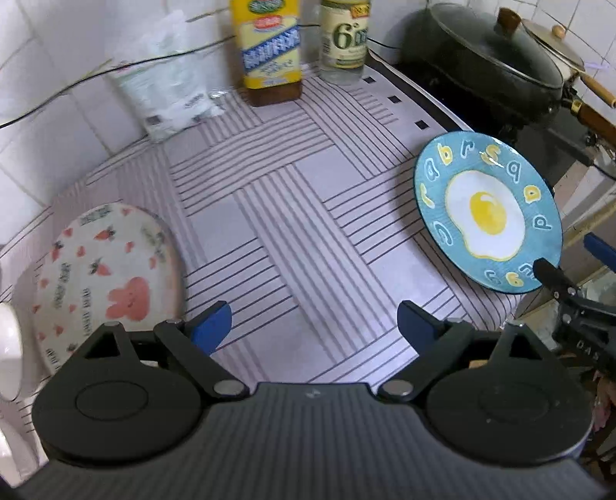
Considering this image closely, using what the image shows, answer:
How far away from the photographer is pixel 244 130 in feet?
1.082

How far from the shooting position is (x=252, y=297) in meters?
0.247

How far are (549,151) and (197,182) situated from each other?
640 mm

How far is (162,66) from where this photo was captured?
0.248 metres

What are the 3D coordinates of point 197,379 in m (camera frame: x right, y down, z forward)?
(-0.028, 0.035, 0.063)

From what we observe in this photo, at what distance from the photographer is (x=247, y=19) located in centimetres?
23.3

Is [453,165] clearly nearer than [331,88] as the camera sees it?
Yes

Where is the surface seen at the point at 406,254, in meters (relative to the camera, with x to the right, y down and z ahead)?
(0.090, 0.015, 0.258)

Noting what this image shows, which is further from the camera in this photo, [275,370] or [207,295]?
[207,295]

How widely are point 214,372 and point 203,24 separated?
36.9 cm

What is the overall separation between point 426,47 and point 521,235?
325 mm

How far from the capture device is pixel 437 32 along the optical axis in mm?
318

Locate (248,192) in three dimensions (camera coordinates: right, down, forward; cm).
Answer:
(-6.2, -4.7, 29.2)

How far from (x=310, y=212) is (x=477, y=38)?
34.6 cm

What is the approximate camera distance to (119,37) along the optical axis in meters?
0.215

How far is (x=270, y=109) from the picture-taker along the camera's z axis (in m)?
0.348

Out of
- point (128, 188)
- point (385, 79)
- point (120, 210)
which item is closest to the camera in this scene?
point (120, 210)

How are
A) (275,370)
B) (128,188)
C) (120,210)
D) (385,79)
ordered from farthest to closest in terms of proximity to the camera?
(385,79), (128,188), (120,210), (275,370)

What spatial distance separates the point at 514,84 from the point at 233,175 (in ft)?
1.249

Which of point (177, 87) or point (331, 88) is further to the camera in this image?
point (331, 88)

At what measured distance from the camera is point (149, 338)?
0.082 m

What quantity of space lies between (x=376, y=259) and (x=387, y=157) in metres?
0.126

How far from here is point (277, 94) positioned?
33.7 cm
